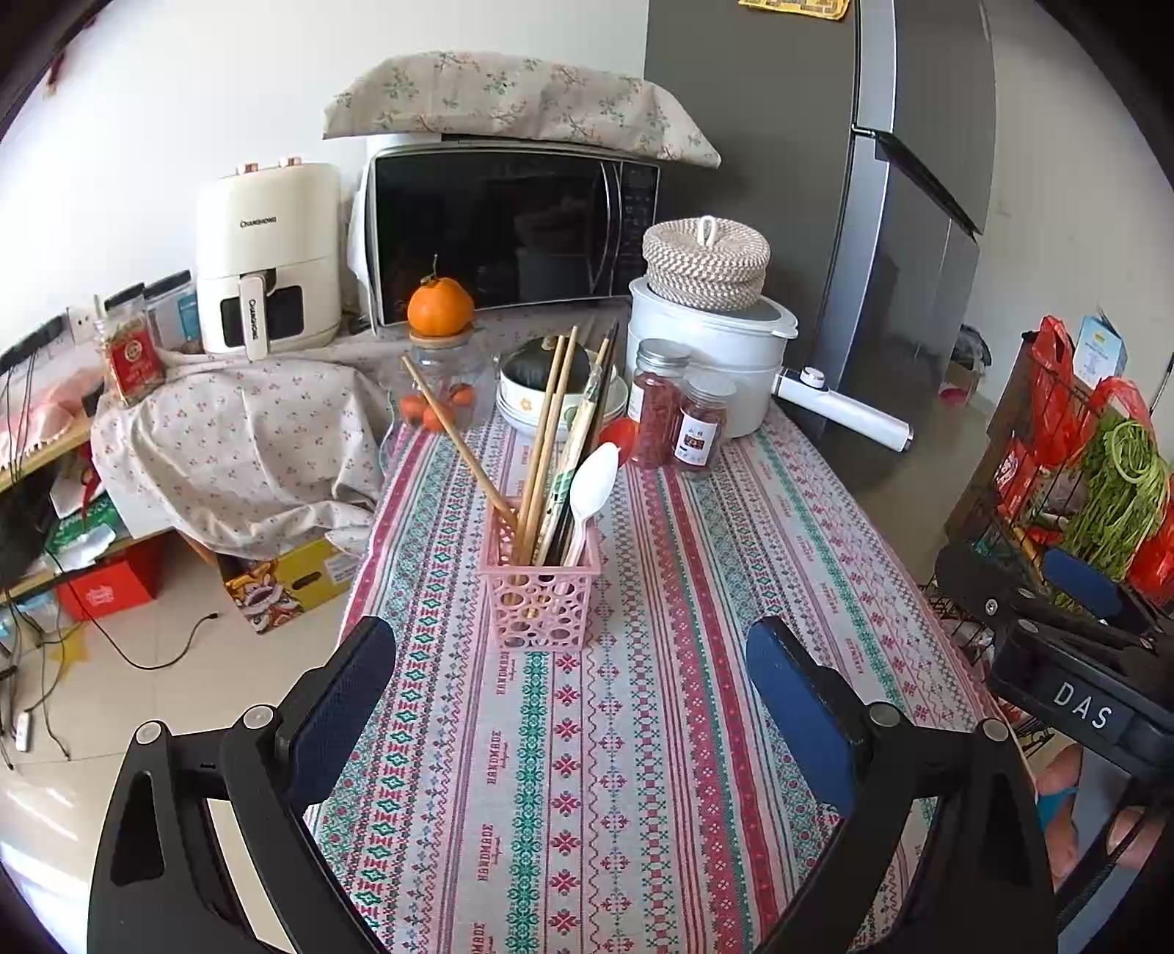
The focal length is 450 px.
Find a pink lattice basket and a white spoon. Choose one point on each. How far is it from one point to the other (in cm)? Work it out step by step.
Pink lattice basket: at (540, 607), depth ≈ 30.4 cm
White spoon: at (593, 481), depth ≈ 29.2 cm
Gap in the image plane ≈ 9.3 cm
Depth gap = 30.4 - 29.2 = 1.2 cm
Distance = √(gap in the image plane² + depth gap²) = √(9.3² + 1.2²) = 9.4 cm
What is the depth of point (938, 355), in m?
0.884
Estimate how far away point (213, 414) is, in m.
0.474
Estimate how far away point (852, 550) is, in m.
0.445
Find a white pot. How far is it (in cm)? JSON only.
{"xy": [743, 346], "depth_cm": 48.9}
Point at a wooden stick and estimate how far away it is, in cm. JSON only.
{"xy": [491, 494], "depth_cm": 31.8}
